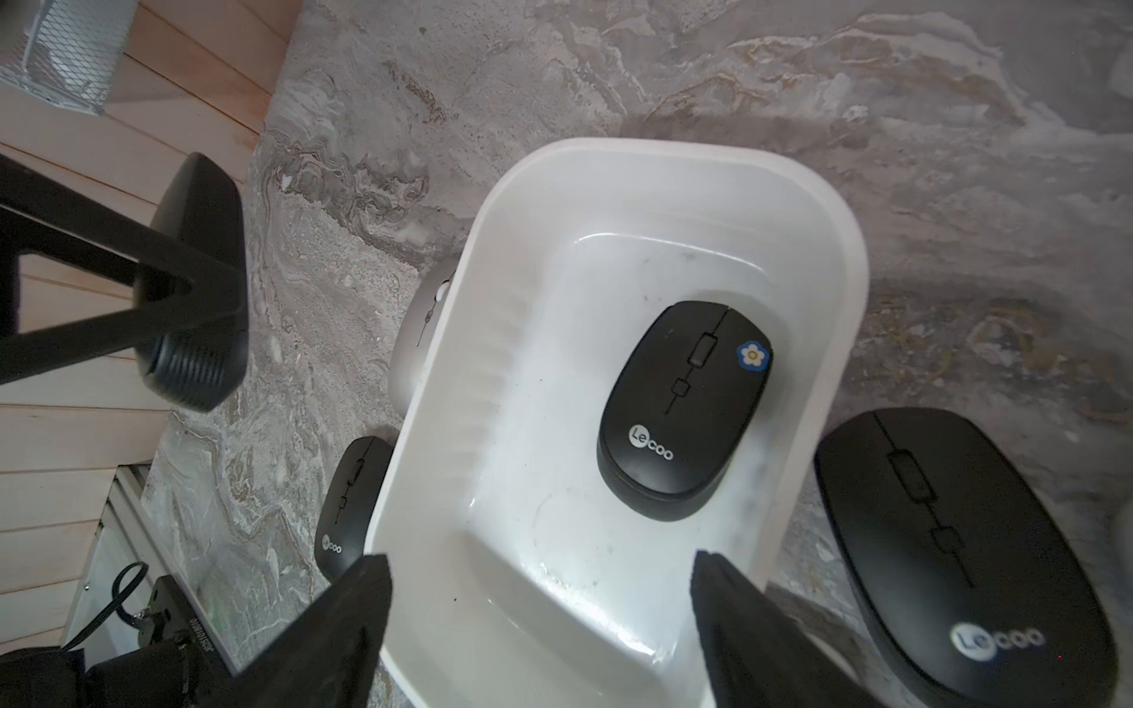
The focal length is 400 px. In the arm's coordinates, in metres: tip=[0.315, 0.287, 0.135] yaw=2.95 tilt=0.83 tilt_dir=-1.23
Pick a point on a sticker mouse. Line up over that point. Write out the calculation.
Sticker mouse: at (682, 412)
Going straight down, the gripper lands at: (651, 516)
Error right in the image ~ 0.018 m
Error up in the image ~ 0.043 m
Image right, in the arm's axes = (cos(yaw), sin(yaw)) = (cos(2.95), sin(2.95)) = (-0.982, 0.190)
Image up, in the arm's axes = (-sin(yaw), cos(yaw)) = (-0.190, -0.982)
Move = error right * image right + error up * image up = 0.018 * (-0.982, 0.190) + 0.043 * (-0.190, -0.982) = (-0.026, -0.039) m
New position = tip + move = (0.315, 0.287) + (-0.026, -0.039) = (0.289, 0.248) m
Length of the move = sqrt((-0.026)**2 + (-0.039)**2) = 0.047 m
Lined up before the move (within 0.02 m)? 0.047 >= 0.02, so no
